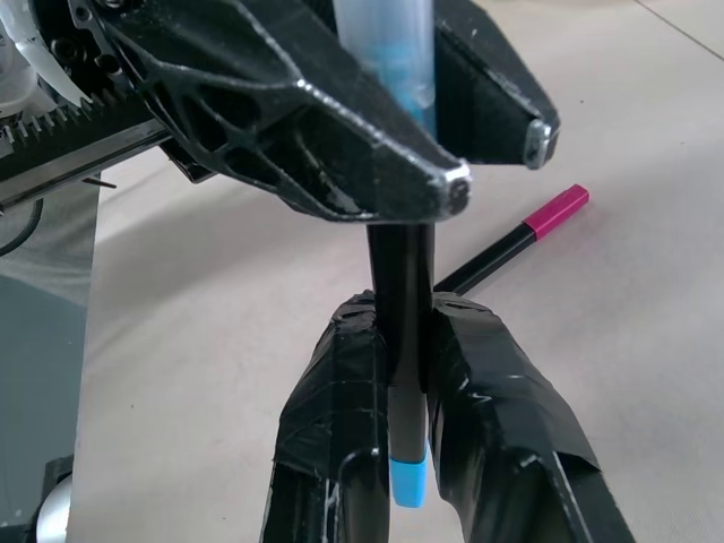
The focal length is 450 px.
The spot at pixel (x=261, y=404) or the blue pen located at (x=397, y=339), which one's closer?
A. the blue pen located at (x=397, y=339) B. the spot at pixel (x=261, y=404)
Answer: A
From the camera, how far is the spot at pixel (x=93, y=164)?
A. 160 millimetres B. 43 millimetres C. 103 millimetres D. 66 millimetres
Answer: C
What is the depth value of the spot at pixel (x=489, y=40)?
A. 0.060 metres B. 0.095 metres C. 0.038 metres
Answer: A
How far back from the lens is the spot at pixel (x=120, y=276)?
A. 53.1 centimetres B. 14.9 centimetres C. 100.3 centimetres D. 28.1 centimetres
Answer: D
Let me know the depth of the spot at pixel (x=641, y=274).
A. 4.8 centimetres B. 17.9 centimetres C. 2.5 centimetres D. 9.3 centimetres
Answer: B
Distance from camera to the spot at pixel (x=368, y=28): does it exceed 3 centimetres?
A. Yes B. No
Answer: A
